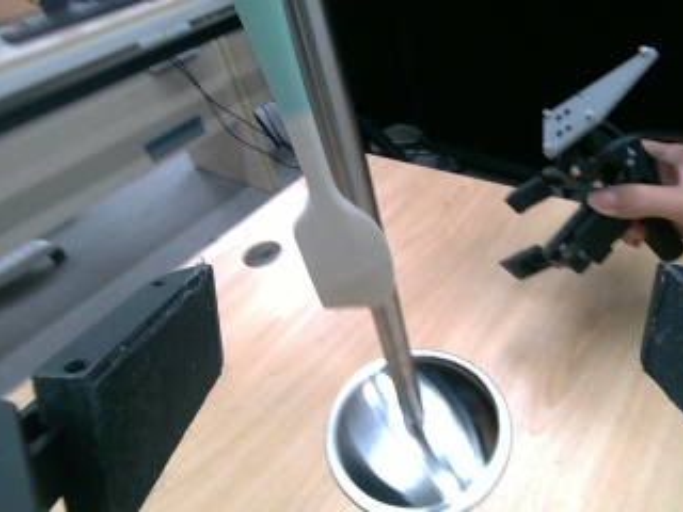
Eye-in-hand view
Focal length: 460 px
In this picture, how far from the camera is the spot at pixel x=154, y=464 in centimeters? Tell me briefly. 7.5 centimetres, roughly.
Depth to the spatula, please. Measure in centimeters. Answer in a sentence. Its depth is about 18.1 centimetres.
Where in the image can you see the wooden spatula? I can't see the wooden spatula here.
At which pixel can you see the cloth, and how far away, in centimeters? I can't see the cloth here.
